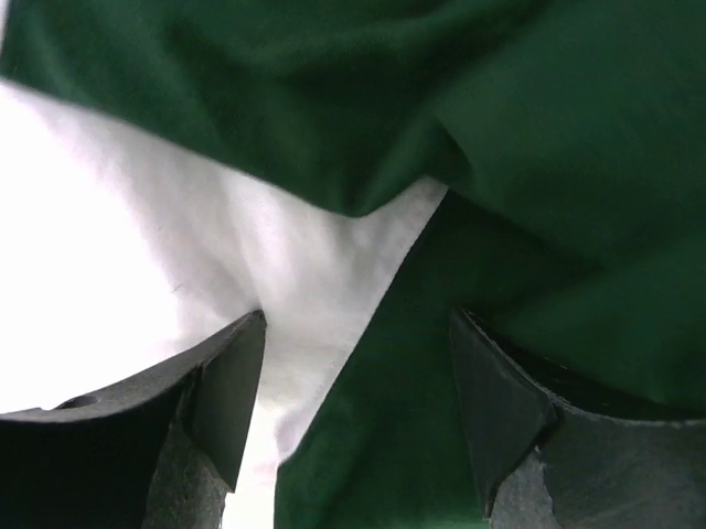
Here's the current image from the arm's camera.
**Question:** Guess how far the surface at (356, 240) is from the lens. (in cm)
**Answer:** 14.3 cm

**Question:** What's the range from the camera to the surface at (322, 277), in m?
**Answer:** 0.149 m

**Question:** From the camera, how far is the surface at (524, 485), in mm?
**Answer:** 81 mm

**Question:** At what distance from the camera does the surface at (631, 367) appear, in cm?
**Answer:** 12.6 cm

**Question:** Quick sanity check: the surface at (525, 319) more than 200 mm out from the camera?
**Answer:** no

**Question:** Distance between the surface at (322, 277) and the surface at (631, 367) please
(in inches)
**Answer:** 3.9 in

